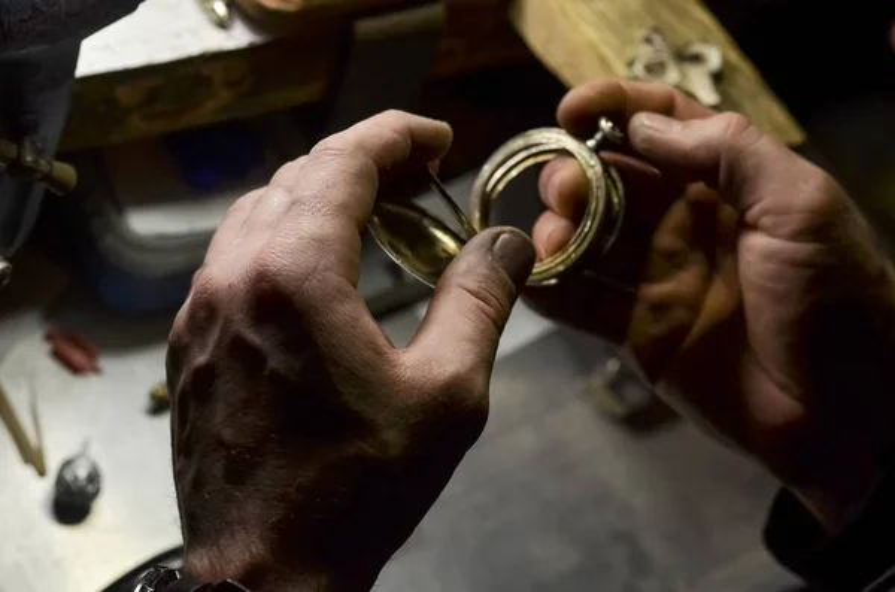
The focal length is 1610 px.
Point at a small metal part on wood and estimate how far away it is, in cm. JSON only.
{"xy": [679, 66], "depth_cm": 63.4}
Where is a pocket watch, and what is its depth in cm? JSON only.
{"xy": [497, 172], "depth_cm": 54.4}
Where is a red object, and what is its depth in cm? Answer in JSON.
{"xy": [73, 351], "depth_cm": 64.2}
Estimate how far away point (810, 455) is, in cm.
56.1
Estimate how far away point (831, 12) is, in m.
0.80
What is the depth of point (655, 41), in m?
0.64
